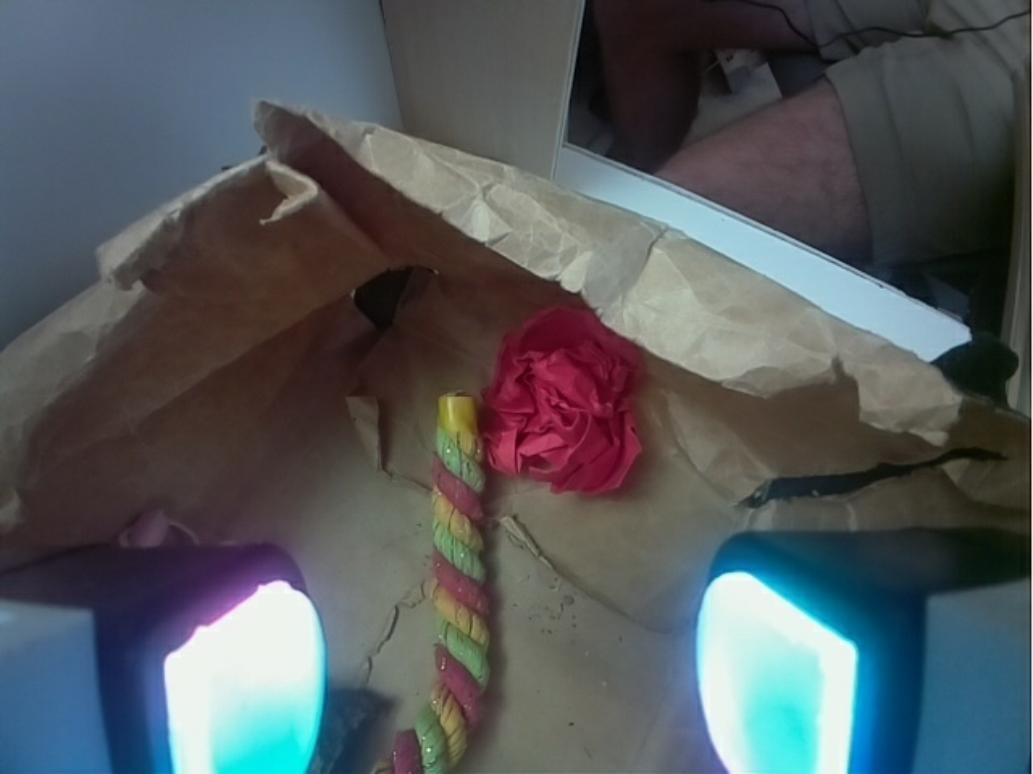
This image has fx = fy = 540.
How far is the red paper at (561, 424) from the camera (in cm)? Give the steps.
Real size ≈ 6.2 cm
Opposite edges: (561, 307), (561, 492)
Apparent size = 492 − 307 = 185 px
Depth = focal length × real size / apparent size = 540 × 6.2 / 185 = 18.1 cm
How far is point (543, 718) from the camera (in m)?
0.18
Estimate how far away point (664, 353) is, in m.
0.11
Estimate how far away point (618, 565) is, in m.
0.19
